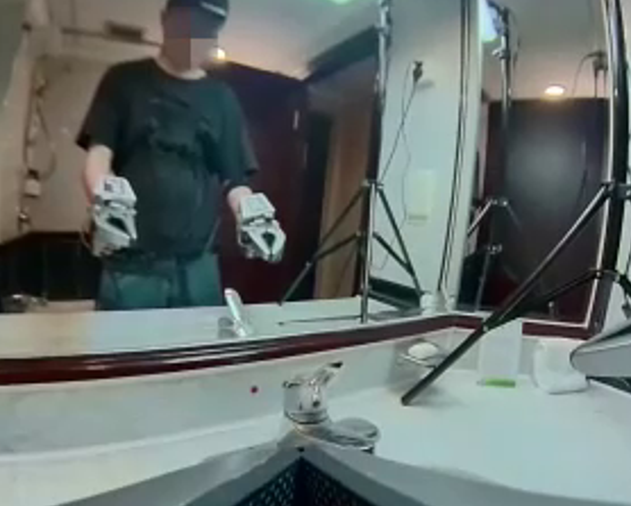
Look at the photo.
**How far away from the viewer does the point at [446, 14] sit?
Options: 0.242 meters | 0.388 meters | 0.623 meters | 1.000 meters**
1.000 meters

**What's the range from the camera to the point at [23, 64]?
Options: 0.608 meters | 2.385 meters | 1.204 meters**
1.204 meters

**So which is further, the point at [430, 135] or the point at [125, 144]?
Options: the point at [125, 144] | the point at [430, 135]**
the point at [430, 135]

**Checking: how far is the point at [26, 282] from my camera right now?
Options: 1.445 meters | 2.255 meters**
1.445 meters

**checking depth order, the point at [604, 225] or the point at [244, 69] nearer the camera?
Options: the point at [244, 69] | the point at [604, 225]**
the point at [604, 225]

